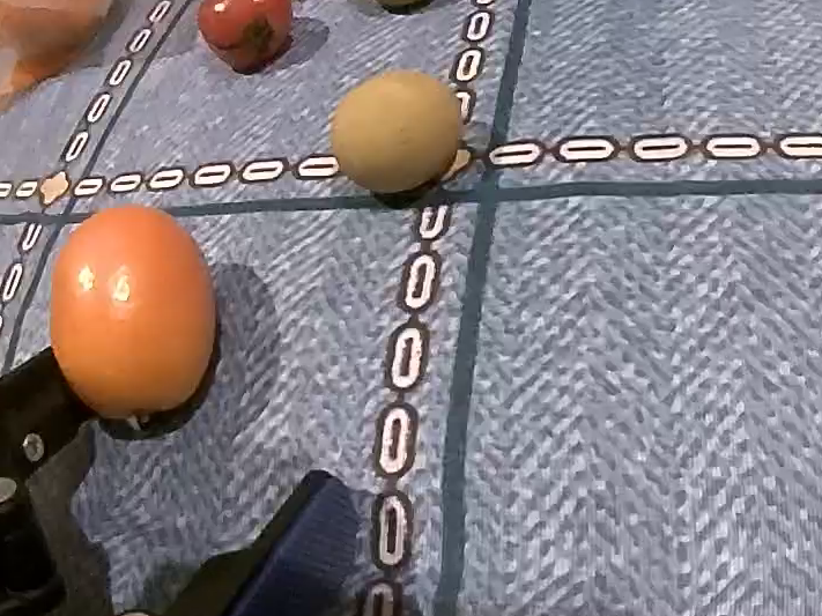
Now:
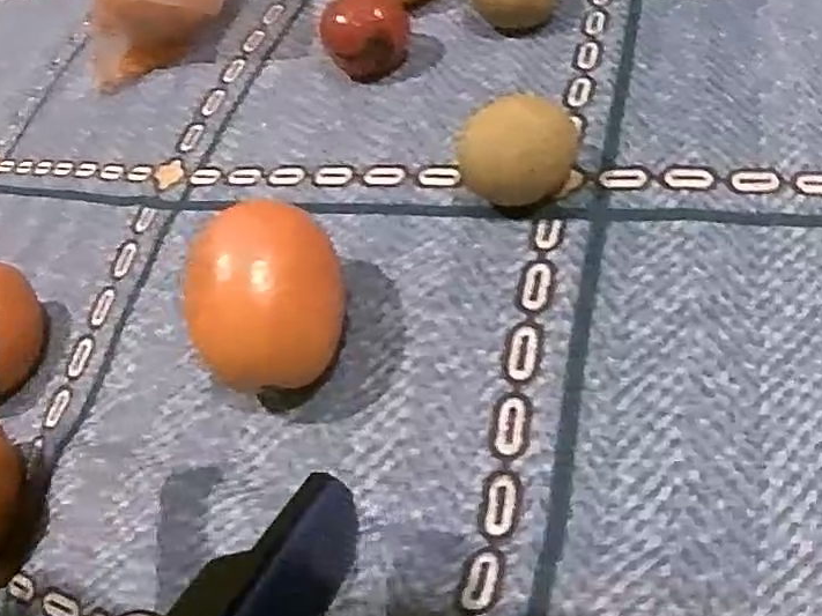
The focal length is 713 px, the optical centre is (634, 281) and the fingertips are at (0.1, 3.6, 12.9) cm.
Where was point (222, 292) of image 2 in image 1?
[83, 309]
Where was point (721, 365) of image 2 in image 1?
[627, 356]
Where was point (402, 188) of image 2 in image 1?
[281, 183]
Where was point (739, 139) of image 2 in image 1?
[641, 104]
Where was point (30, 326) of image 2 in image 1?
out of view
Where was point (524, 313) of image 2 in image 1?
[407, 312]
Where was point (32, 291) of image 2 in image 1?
out of view
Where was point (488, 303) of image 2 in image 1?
[369, 304]
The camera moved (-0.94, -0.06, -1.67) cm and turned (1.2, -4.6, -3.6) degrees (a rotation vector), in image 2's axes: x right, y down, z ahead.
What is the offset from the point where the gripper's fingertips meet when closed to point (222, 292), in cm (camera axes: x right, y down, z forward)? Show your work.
In image 1: (83, 309)
Lens distortion: too large to triangulate
Depth by eye ~ 12.3 cm
Right of the camera ~ -8.1 cm
Down from the camera ~ 0.2 cm
Offset = (right, down, depth) - fingertips = (-8.1, 0.2, 12.3) - (0.1, 3.6, 12.9) = (-8.2, -3.4, -0.6) cm
Between the fingers? no
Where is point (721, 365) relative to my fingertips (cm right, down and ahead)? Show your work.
In image 1: (627, 356)
Lens distortion: small
Without the rotation = (627, 356) rotated by (-1.2, 4.6, 3.6) degrees = (679, 373)
Disparity in x = 679 - 721 = -42 px
Pixels from centre = 679 - 634 = 45 px
Depth = (focal length * move right - pixels from centre * move ahead) / disparity = (713 * (-0.94) - 45 * (-1.67)) / (-42) = (-670.22 - (-75.15)) / (-42) = -595.07 / (-42) = 14.2 cm
Right of the camera = (x - centre x) * depth / focal length = (721 - 634) * 14.2 / 713 = 1.7 cm
Down from the camera = (y - centre y) * depth / focal length = (365 - 281) * 14.2 / 713 = 1.7 cm
Offset = (right, down, depth) - fingertips = (1.7, 1.7, 14.2) - (0.1, 3.6, 12.9) = (1.6, -1.9, 1.3) cm
Between the fingers? no
